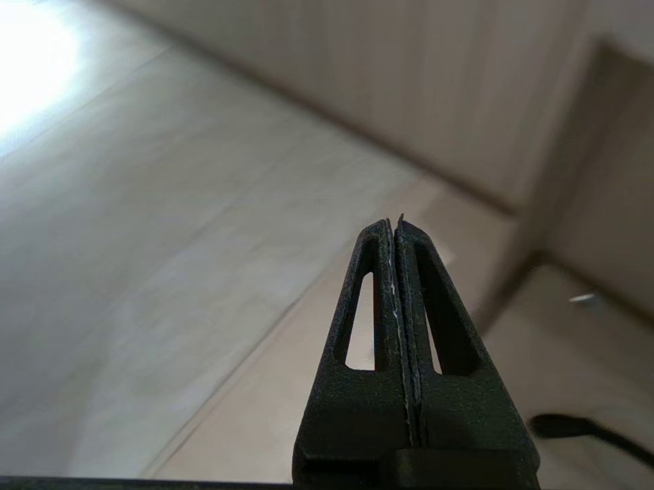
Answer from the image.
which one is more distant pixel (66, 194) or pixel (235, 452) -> pixel (66, 194)
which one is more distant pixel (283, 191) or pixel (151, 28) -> pixel (151, 28)
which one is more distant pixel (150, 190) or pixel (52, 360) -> pixel (150, 190)
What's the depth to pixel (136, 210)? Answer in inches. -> The camera is 42.9 inches from pixel (136, 210).
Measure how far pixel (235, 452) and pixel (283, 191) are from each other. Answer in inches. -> 22.1 inches or so.
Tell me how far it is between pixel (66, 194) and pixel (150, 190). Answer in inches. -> Around 8.8 inches.
